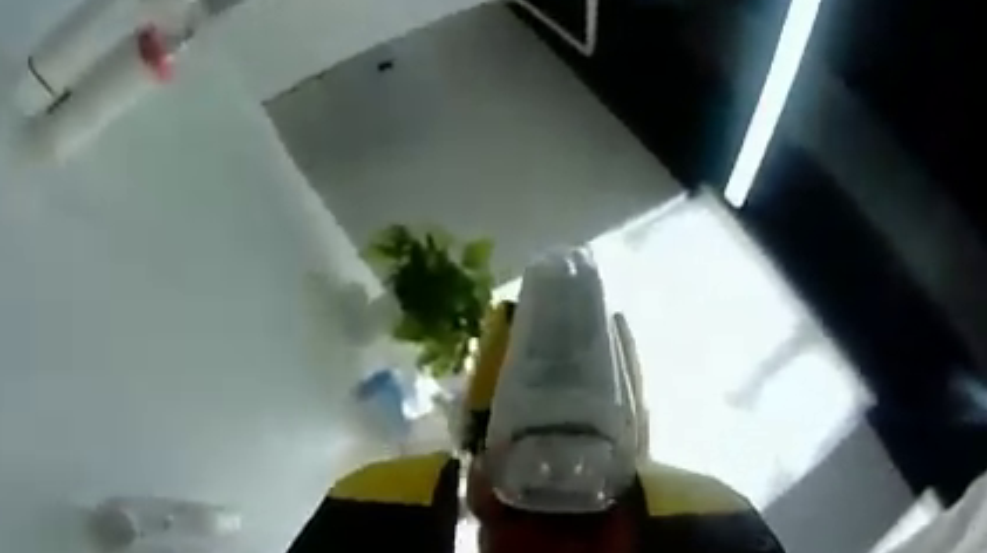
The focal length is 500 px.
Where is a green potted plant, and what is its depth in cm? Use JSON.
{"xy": [437, 275], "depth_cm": 115.5}
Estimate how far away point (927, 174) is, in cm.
170.2
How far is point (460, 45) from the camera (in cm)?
354.5
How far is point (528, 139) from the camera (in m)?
3.140
